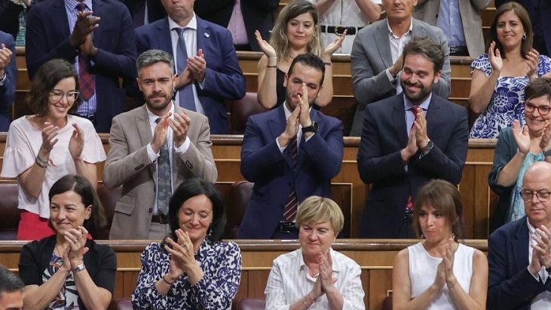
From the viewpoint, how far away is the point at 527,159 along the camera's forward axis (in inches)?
421

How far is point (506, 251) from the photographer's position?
9689 millimetres

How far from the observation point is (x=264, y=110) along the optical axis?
12.3 metres

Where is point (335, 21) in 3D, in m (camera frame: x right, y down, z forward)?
(0.26, -0.57, 13.62)

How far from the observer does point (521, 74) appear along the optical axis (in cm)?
1202

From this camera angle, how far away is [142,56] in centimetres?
1097

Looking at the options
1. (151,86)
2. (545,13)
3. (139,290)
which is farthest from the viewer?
(545,13)

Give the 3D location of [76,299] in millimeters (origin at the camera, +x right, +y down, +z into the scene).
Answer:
(-564, 410, 9081)

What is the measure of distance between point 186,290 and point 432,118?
6.92ft

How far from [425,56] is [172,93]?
34.6 inches

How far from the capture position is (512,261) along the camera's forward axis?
9656 mm

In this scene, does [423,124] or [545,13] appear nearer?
[423,124]

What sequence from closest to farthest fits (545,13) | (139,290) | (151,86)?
(139,290) < (151,86) < (545,13)

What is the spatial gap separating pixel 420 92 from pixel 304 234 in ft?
5.73

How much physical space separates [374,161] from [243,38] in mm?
2987

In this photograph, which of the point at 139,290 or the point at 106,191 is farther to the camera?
the point at 106,191

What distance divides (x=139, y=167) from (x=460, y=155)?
47.0 inches

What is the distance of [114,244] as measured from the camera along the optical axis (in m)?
10.1

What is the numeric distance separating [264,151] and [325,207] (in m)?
1.25

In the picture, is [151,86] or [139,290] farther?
[151,86]

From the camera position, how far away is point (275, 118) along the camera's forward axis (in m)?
10.9

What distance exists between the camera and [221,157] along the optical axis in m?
11.7

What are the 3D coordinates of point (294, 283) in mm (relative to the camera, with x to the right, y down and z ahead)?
(55, 378, 9365)
